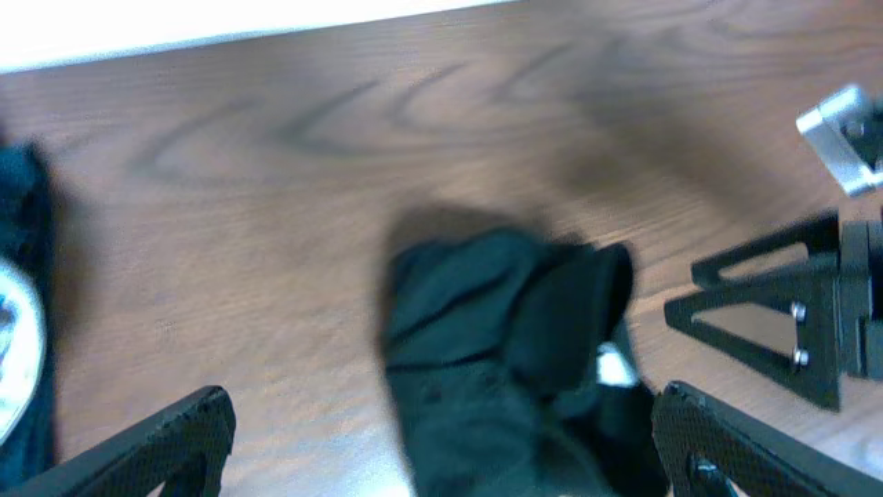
Q1. Exercise: find the lateral displacement from the fingertips to the dark cloth at pixel <511, 301>. I need it in centimetres. Positive means right.
A1. +4.6

Q2. Give the depth of the dark cloth at pixel <511, 301> relative to the camera. I need it in centimetres.
A2. 31.1

